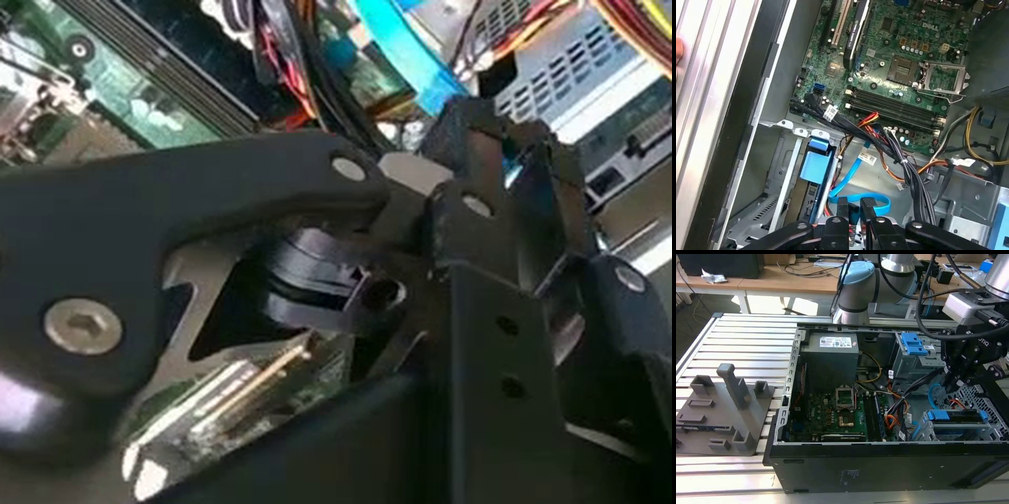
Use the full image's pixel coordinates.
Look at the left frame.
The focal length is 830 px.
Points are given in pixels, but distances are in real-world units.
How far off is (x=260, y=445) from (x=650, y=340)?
0.060 meters

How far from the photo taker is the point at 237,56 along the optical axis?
31.9 cm

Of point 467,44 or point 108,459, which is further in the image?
point 467,44

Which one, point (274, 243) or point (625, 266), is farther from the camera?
point (625, 266)

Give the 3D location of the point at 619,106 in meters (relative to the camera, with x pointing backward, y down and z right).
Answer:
(-0.183, -0.034, 0.066)

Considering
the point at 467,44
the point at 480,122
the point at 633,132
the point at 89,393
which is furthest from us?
the point at 467,44

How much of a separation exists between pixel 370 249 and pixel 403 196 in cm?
1.3

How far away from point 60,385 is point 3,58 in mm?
293

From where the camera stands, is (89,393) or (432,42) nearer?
(89,393)

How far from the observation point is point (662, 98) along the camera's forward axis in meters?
0.183

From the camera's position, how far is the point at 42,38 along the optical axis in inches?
13.24

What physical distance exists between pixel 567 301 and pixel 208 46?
223 mm

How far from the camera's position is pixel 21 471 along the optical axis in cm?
7.1

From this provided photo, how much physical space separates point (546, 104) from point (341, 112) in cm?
7.9

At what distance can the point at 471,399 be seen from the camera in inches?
3.03

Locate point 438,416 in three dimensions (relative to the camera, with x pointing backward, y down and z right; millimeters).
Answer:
(-78, 15, 10)

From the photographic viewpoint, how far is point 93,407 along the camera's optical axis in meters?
0.069

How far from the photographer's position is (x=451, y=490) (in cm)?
6.8

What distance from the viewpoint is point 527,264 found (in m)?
0.132

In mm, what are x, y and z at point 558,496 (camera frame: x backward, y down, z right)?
(-70, 21, 19)

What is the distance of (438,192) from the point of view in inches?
4.63

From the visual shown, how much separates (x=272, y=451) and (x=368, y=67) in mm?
270

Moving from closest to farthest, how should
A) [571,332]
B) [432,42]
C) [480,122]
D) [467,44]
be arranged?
[571,332]
[480,122]
[467,44]
[432,42]
